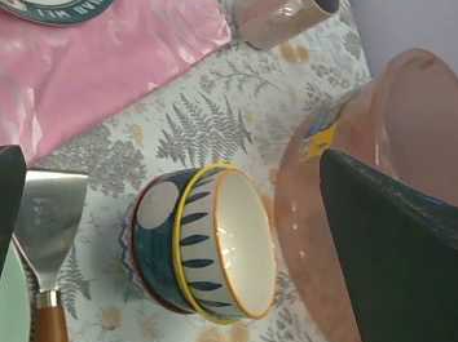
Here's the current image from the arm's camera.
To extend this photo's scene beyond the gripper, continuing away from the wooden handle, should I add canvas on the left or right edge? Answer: right
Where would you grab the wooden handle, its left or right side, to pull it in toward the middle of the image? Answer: right
